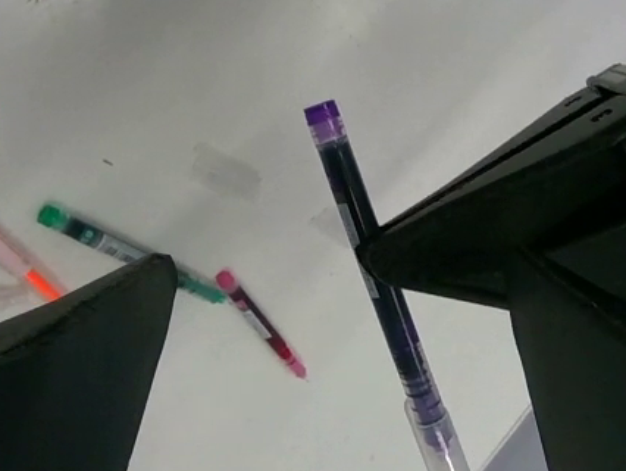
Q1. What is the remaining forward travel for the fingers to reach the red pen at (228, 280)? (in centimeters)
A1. That'd be 9.7 cm.

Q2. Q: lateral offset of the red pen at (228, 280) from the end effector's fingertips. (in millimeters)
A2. Should be 72 mm left.

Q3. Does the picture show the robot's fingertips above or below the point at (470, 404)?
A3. The robot's fingertips appear above the point at (470, 404) in the picture.

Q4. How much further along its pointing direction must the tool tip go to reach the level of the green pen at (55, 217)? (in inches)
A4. I'd say 3.1 in.

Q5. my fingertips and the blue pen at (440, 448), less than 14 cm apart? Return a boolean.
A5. true

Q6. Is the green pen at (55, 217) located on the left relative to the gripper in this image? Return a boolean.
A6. true

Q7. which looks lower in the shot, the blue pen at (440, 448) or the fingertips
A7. In the shot, the blue pen at (440, 448) appears lower than the fingertips.

